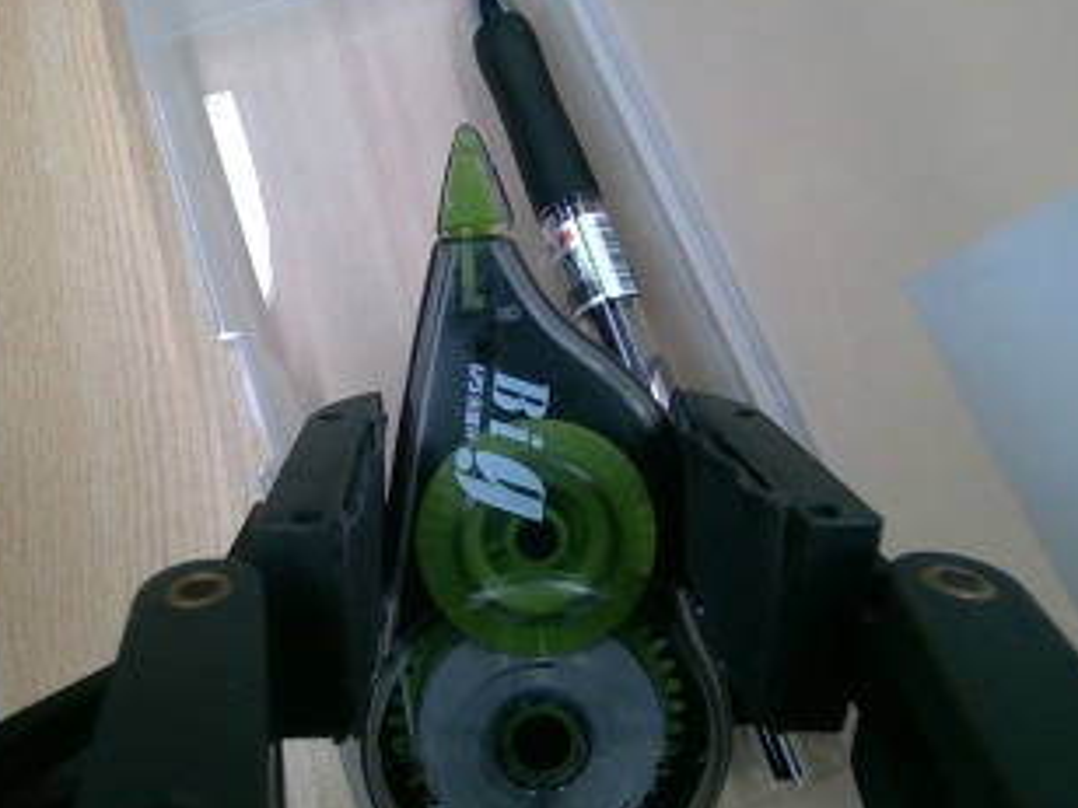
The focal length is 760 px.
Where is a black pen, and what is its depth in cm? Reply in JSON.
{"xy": [582, 236], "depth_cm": 12.6}
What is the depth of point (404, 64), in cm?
14.7
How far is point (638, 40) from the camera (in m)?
0.14
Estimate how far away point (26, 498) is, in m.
0.13
